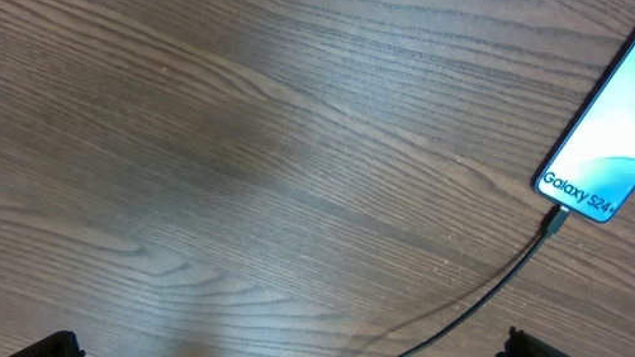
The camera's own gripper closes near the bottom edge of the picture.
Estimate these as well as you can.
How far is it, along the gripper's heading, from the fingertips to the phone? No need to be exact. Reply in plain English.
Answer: 9 inches in the pointing direction.
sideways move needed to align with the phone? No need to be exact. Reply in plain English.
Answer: 10 inches right.
